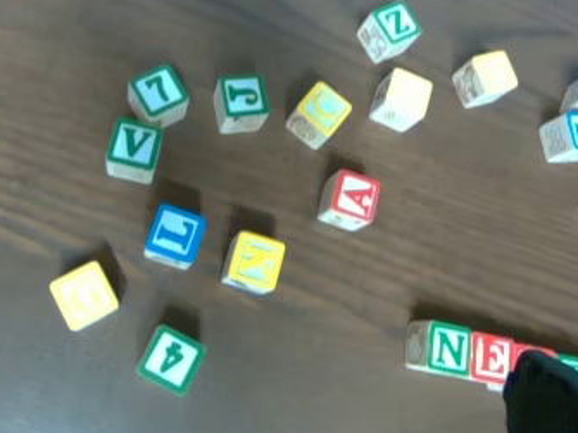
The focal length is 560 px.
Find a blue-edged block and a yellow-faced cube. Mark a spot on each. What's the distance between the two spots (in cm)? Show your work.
Blue-edged block: at (176, 235), depth ≈ 34.0 cm
Yellow-faced cube: at (83, 295), depth ≈ 32.2 cm
Difference in the image plane ≈ 6.2 cm
Depth difference = 34.0 − 32.2 = 1.8 cm
Distance = √(difference in the image plane² + depth difference²) = √(6.2² + 1.8²) = 6.5 cm
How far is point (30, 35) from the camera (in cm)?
39.0
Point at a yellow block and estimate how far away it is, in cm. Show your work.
Pixel: (325, 107)
Edge pixels: (308, 95), (342, 122)
Apparent size = √((342 − 308)² + (122 − 95)²) = 43 px
True size ≈ 2.9 cm
Distance from the camera = focal length × true size / apparent size = 560 × 2.9 / 43 = 37.8 cm
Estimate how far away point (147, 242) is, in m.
0.336
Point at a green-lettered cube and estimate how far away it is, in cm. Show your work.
Pixel: (171, 357)
Edge pixels: (147, 347), (195, 371)
Apparent size = √((195 − 147)² + (371 − 347)²) = 54 px
True size ≈ 3.1 cm
Distance from the camera = focal length × true size / apparent size = 560 × 3.1 / 54 = 32.1 cm
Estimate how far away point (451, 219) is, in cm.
40.8
